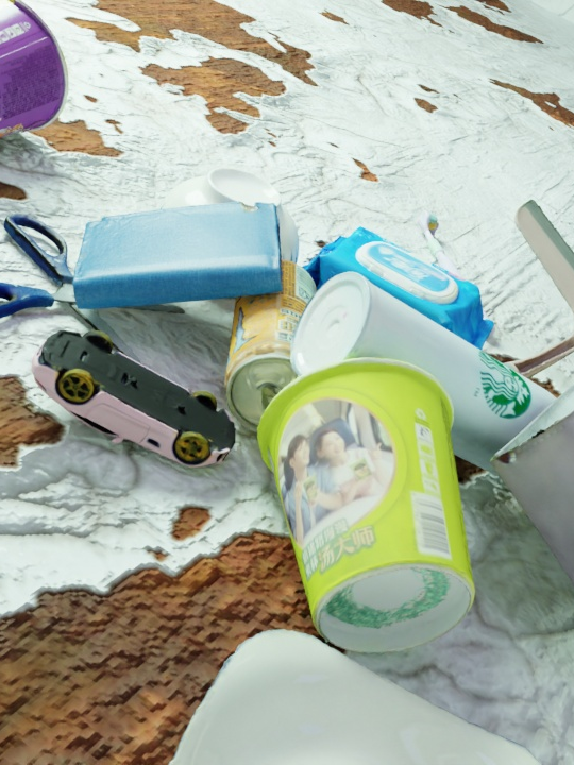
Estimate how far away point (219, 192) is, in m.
0.716
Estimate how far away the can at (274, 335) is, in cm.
63.4
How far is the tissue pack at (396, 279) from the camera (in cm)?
77.5
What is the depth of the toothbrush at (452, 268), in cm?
89.6
